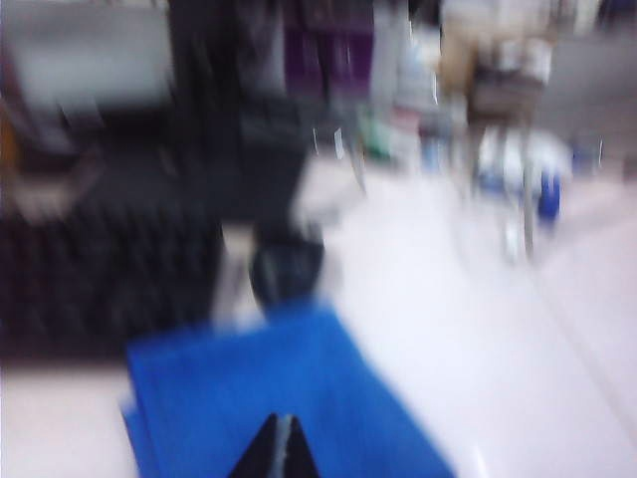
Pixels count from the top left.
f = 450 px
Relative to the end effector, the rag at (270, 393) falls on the left.
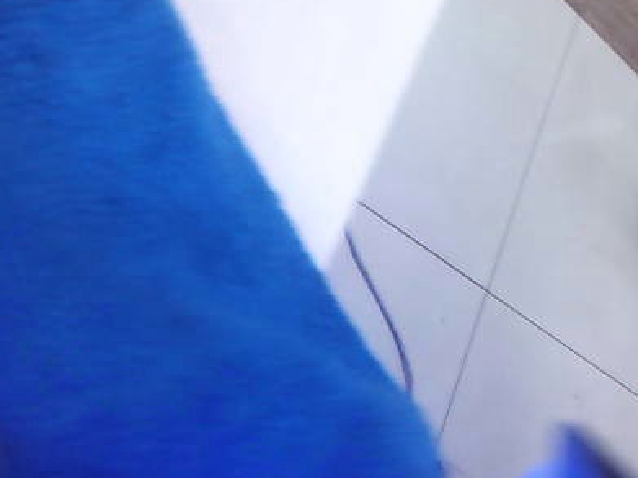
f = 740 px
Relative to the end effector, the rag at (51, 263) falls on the left.
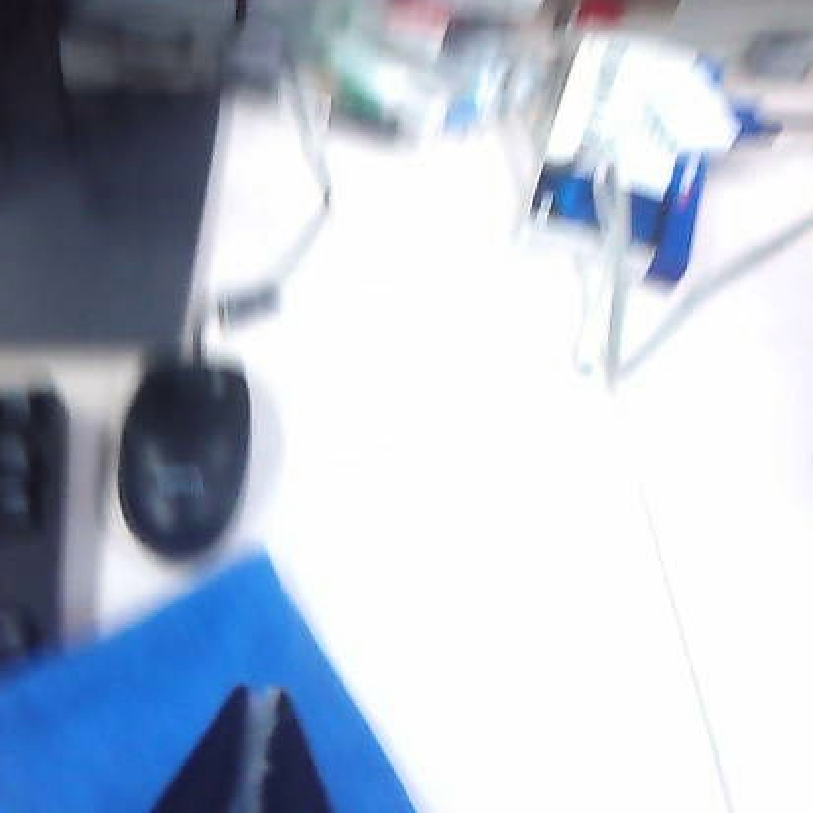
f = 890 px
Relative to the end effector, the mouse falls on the left.
